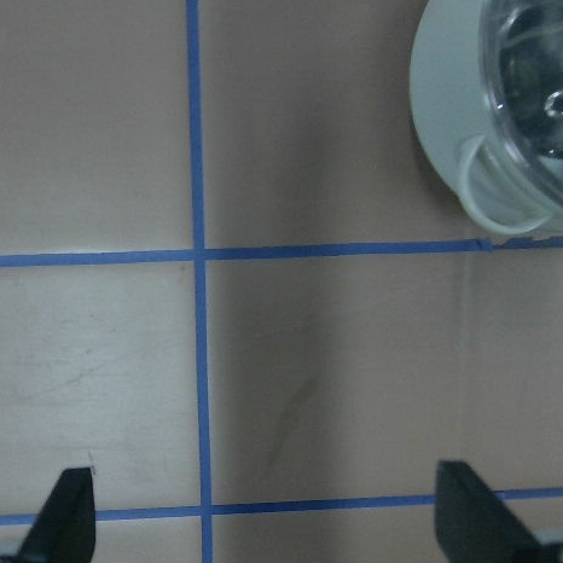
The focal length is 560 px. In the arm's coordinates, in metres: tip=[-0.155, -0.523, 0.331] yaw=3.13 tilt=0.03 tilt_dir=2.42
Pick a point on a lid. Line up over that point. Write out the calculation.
Lid: pixel (550, 70)
Going straight down, the gripper lands at: (221, 294)
Gap right in the image ~ 0.239 m
Gap up in the image ~ 0.174 m
Image right, in the arm's axes = (cos(yaw), sin(yaw)) = (cos(3.13), sin(3.13)) = (-1.000, 0.012)
Image up, in the arm's axes = (-sin(yaw), cos(yaw)) = (-0.012, -1.000)
Move = gap right * image right + gap up * image up = 0.239 * (-1.000, 0.012) + 0.174 * (-0.012, -1.000) = (-0.241, -0.171) m
Target = tip + move = (-0.155, -0.523) + (-0.241, -0.171) = (-0.396, -0.694) m
Length of the move = sqrt((-0.241)**2 + (-0.171)**2) = 0.296 m
Lined up before the move (within 0.02 m)? 0.296 >= 0.02, so no
